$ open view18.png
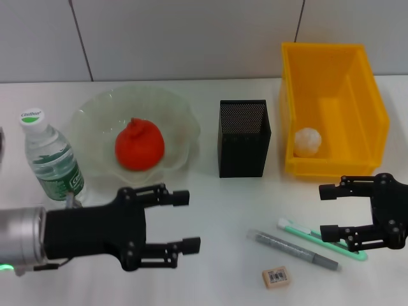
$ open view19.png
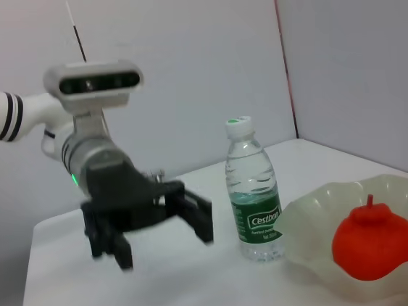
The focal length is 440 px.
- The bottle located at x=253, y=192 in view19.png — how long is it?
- I'd guess 7.3 in.
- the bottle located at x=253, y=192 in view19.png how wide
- Around 2.3 in across.
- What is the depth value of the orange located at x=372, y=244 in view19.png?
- Maybe 17.5 in.
